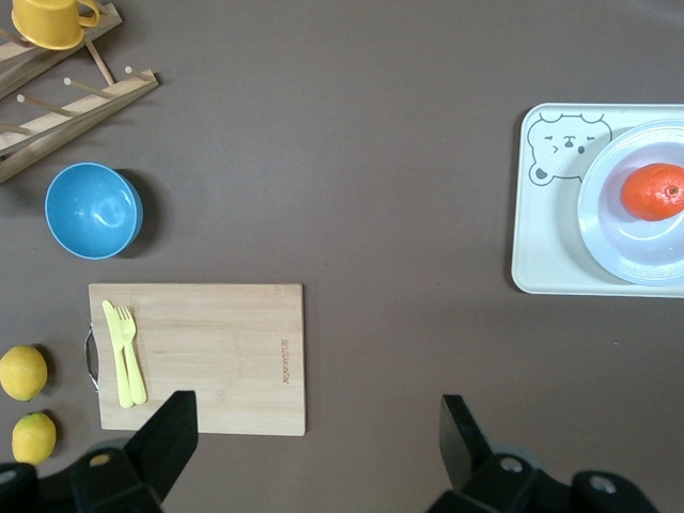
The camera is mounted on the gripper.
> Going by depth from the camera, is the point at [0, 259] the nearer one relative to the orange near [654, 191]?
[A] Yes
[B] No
B
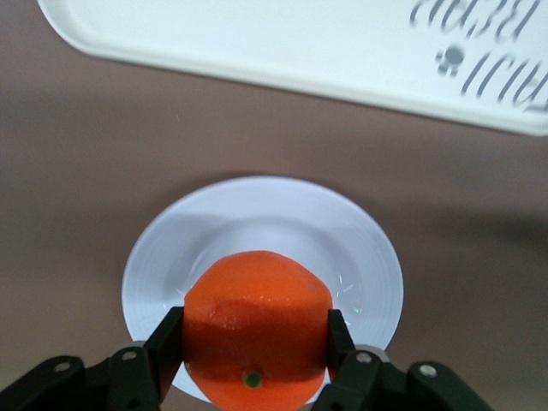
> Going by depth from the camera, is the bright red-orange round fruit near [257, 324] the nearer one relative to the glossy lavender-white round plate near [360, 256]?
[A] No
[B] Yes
B
